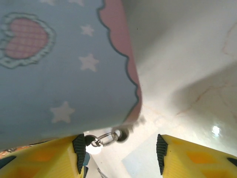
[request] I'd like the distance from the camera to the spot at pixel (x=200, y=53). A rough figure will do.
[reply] 7 centimetres
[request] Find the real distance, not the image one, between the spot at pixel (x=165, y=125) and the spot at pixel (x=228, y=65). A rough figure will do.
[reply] 7 centimetres
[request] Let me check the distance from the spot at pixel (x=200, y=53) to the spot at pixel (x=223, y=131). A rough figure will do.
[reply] 5 centimetres
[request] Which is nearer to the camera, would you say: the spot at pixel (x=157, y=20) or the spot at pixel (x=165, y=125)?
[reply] The spot at pixel (x=157, y=20)
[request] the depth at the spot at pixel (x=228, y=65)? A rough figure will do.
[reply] 7 centimetres
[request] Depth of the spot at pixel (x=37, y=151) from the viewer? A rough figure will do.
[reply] 7 centimetres
